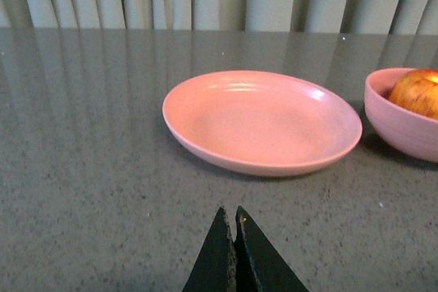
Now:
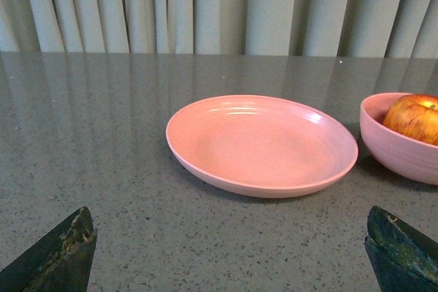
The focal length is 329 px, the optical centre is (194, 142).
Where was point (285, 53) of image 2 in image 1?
[287, 30]
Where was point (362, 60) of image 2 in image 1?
[365, 36]
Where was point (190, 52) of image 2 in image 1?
[188, 28]
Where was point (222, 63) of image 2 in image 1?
[221, 39]
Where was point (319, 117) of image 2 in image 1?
[322, 94]
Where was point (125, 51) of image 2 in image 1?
[121, 27]
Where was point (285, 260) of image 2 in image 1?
[286, 239]
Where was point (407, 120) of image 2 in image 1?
[414, 95]
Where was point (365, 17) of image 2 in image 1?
out of view
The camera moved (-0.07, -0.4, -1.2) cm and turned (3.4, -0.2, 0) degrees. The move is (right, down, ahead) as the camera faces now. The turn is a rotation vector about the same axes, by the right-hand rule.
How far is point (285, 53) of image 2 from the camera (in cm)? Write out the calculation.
Same point in image 1: (287, 30)
Lens distortion: small
Without the rotation = (287, 30) rotated by (-3.4, 0.2, 0) degrees = (287, 51)
Disparity in x = 287 − 285 = 2 px, too small to triangulate
Depth by eye ≈ 72.0 cm
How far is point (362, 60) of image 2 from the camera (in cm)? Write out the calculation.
Same point in image 1: (365, 36)
Lens distortion: small
Without the rotation = (365, 36) rotated by (-3.4, 0.2, 0) degrees = (364, 57)
Disparity in y = 57 − 60 = -3 px, too small to triangulate
Depth by eye ≈ 69.3 cm
